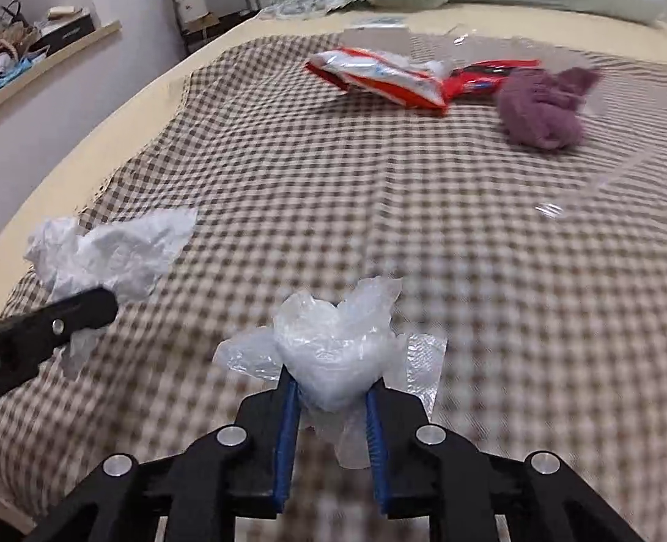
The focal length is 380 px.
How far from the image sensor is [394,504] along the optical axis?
63 mm

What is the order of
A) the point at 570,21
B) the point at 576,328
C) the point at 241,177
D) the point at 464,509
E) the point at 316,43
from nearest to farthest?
1. the point at 464,509
2. the point at 576,328
3. the point at 241,177
4. the point at 316,43
5. the point at 570,21

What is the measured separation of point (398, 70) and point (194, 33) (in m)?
1.575

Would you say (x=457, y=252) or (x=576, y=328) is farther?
(x=457, y=252)

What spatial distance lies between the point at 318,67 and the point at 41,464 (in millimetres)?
394

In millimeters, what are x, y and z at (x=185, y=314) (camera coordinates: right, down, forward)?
(-91, 27, 219)

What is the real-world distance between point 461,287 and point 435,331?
0.033 meters

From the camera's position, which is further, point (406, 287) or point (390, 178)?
point (390, 178)

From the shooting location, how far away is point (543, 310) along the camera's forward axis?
0.180 meters

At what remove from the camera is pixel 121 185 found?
347 millimetres

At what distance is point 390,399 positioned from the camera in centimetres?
9.4

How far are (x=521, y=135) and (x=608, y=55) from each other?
50.7 centimetres

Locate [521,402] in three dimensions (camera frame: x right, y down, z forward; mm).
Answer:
(86, 60, 150)

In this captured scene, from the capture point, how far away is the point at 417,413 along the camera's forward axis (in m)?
0.088

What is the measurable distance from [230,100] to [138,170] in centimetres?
17.6

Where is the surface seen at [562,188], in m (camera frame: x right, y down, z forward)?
(0.176, -0.063, 0.246)

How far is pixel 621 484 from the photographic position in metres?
0.110

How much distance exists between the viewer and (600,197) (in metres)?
0.232

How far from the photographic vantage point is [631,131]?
29.8cm

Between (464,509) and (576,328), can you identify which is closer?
(464,509)

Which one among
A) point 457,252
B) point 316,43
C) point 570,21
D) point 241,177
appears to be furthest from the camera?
point 570,21

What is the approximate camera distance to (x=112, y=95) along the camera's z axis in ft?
3.938

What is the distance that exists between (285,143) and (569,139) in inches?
10.32
